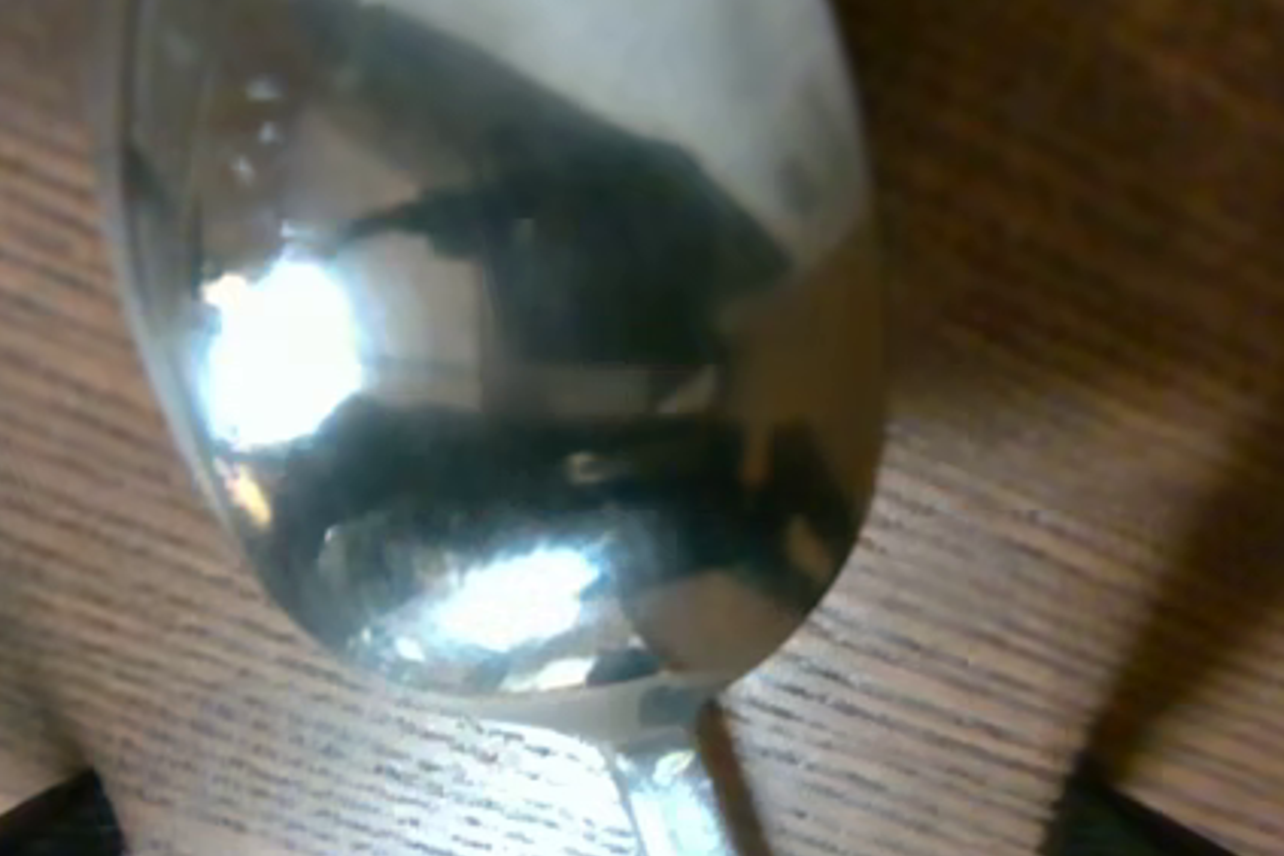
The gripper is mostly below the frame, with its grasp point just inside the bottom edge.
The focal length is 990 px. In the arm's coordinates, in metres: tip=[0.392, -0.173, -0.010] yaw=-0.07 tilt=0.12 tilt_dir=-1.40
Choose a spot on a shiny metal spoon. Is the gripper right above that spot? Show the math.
Shiny metal spoon: at (481, 144)
Where the gripper would land: (568, 818)
Gap right in the image ~ -0.005 m
Gap up in the image ~ 0.068 m
Image right, in the arm's axes = (cos(yaw), sin(yaw)) = (cos(-0.07), sin(-0.07)) = (0.998, -0.070)
Image up, in the arm's axes = (-sin(yaw), cos(yaw)) = (0.070, 0.998)
Move = gap right * image right + gap up * image up = -0.005 * (0.998, -0.070) + 0.068 * (0.070, 0.998) = (0.000, 0.068) m
New position = tip + move = (0.392, -0.173) + (0.000, 0.068) = (0.392, -0.105) m
Distance to move = sqrt(0.000**2 + 0.068**2) = 0.068 m
Lined up (within 0.02 m)? 0.068 >= 0.02, so no
